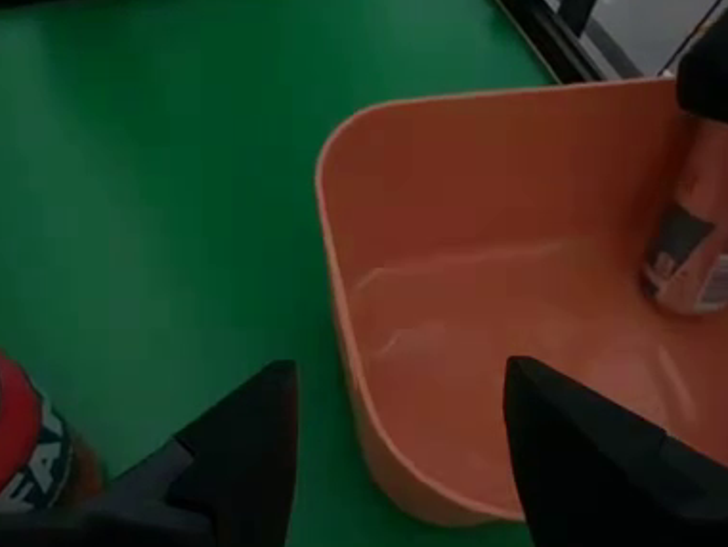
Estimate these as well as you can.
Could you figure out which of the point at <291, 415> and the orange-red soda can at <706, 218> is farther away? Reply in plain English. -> Probably the orange-red soda can at <706, 218>.
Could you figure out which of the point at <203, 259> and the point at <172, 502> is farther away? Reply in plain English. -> Probably the point at <203, 259>.
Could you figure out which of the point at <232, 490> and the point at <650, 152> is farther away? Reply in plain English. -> Probably the point at <650, 152>.
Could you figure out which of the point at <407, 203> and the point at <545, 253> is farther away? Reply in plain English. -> Probably the point at <545, 253>.
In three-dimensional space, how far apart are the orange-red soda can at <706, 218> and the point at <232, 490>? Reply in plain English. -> Roughly 32.7 centimeters.
